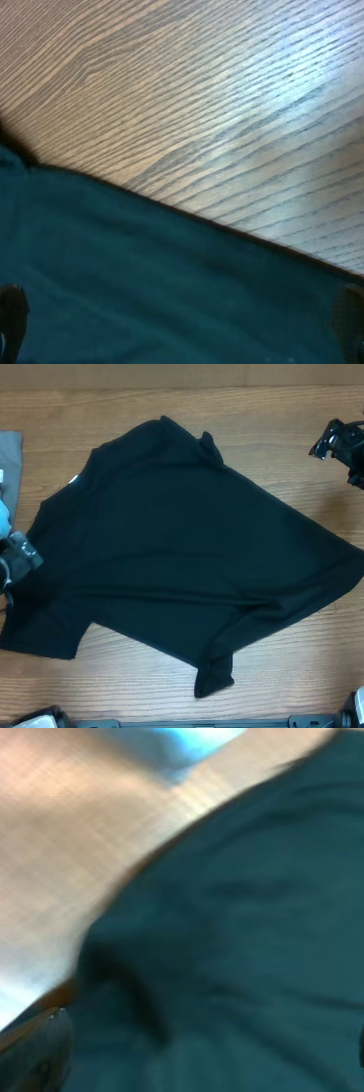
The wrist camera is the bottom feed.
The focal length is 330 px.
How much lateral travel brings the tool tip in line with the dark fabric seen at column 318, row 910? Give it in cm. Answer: right: 6.8
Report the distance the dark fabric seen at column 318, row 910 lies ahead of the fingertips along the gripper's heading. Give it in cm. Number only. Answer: 12.7
